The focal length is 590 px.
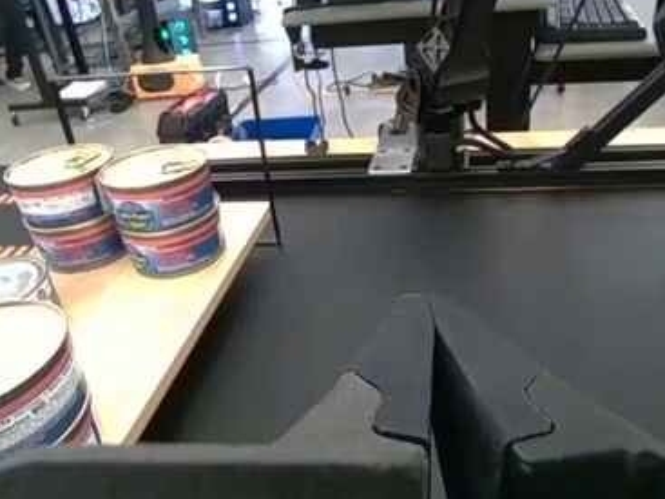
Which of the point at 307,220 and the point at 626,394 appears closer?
the point at 626,394

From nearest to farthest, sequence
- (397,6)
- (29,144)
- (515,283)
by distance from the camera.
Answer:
(515,283)
(397,6)
(29,144)

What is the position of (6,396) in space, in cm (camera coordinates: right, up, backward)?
(-14.5, -6.5, -27.0)

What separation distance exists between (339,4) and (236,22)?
4.187 meters

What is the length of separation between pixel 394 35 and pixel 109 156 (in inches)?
25.61

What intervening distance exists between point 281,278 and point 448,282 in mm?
155

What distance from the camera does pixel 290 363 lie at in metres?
0.452

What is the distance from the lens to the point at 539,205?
0.618 meters

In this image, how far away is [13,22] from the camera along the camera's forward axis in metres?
3.913

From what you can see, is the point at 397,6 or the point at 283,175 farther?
the point at 397,6

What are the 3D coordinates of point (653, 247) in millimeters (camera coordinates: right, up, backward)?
(298, 2, -527)

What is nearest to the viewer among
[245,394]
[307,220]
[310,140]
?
[245,394]

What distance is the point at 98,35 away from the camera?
4.377 meters

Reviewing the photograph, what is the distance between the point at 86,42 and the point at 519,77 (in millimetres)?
4188

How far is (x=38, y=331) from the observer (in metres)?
0.308

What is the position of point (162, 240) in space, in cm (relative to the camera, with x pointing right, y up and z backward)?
(-13.4, 0.8, -47.4)

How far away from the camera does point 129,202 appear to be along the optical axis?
1.503 ft

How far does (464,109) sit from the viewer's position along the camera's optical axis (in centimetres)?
66.2

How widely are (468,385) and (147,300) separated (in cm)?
43.4

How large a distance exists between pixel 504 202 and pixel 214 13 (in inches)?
187.40

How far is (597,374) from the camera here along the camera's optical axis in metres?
0.400

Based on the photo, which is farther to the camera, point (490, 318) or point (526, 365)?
point (490, 318)

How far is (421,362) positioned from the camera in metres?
0.078
